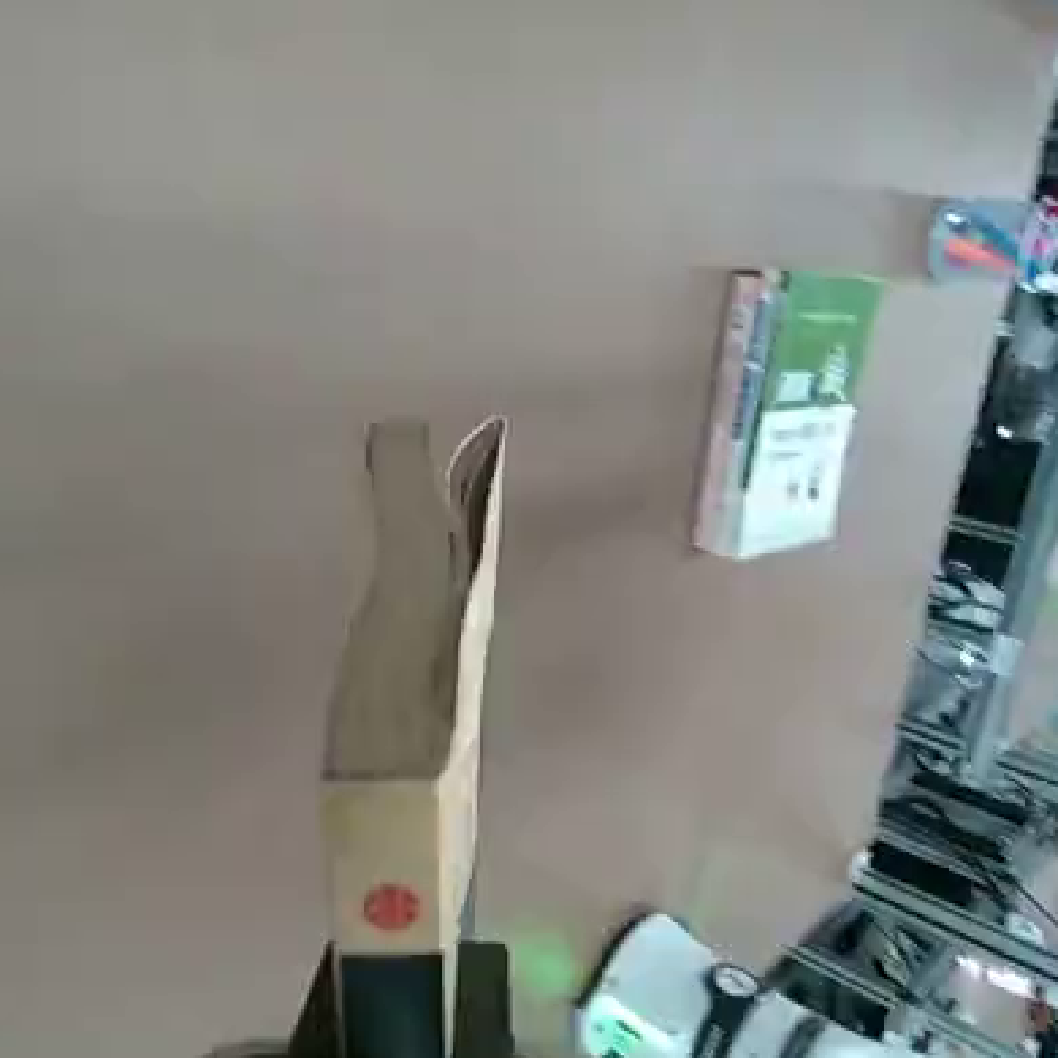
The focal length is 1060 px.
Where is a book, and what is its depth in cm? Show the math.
Pixel: (793, 340)
Edges: (764, 551), (807, 272)
Size in pixels = sqrt((807 - 764)**2 + (551 - 272)**2) = 282 px
Real size ~ 23.7 cm
Depth = focal length * real size / size in pixels = 1060 * 23.7 / 282 = 89.1 cm
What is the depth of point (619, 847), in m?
1.003
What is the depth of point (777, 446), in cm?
89.9
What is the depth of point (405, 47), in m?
0.543
